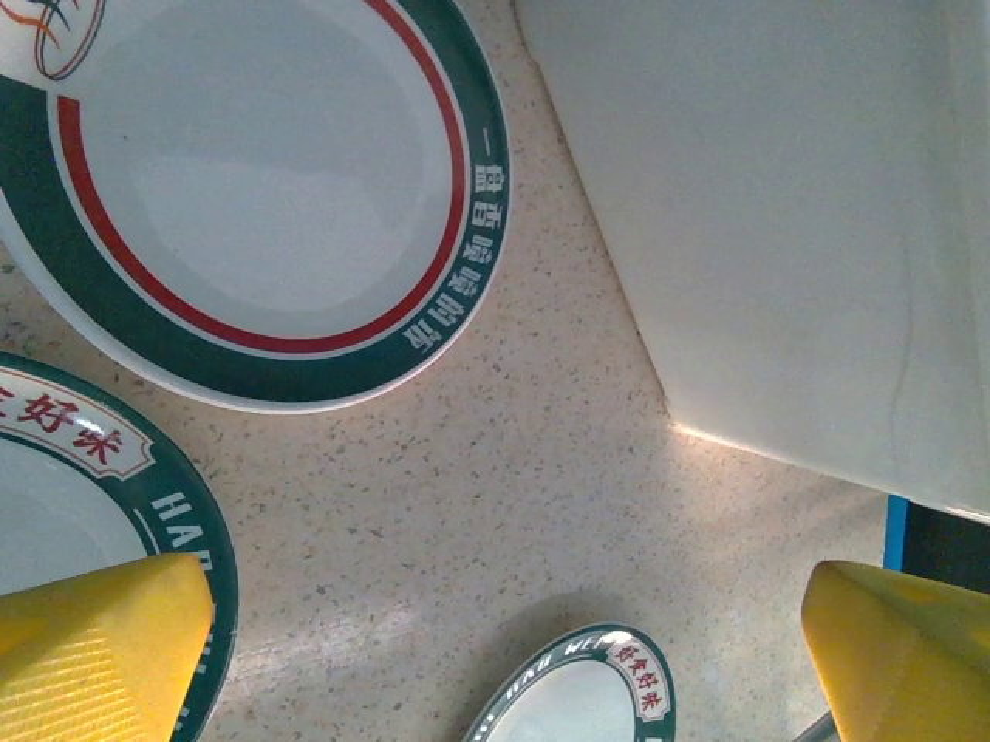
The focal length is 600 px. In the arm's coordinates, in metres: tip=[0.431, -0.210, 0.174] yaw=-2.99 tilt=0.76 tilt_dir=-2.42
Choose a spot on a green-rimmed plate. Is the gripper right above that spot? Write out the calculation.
Green-rimmed plate: at (101, 493)
Going straight down, the gripper lands at: (230, 433)
Gap right in the picture ≈ -0.042 m
Gap up in the picture ≈ -0.014 m
Picture right, in the arm's axes = (cos(yaw), sin(yaw)) = (cos(-2.99), sin(-2.99)) = (-0.989, -0.151)
Picture up, in the arm's axes = (-sin(yaw), cos(yaw)) = (0.151, -0.989)
Move = gap right × picture right + gap up × picture up = -0.042 × (-0.989, -0.151) + (-0.014) × (0.151, -0.989) = (0.039, 0.020) m
Goal = tip + move = (0.431, -0.210) + (0.039, 0.020) = (0.470, -0.190) m
Length of the move = √(0.039² + 0.020²) = 0.044 m
Lined up (within 0.02 m)? 0.044 ≥ 0.02, so no
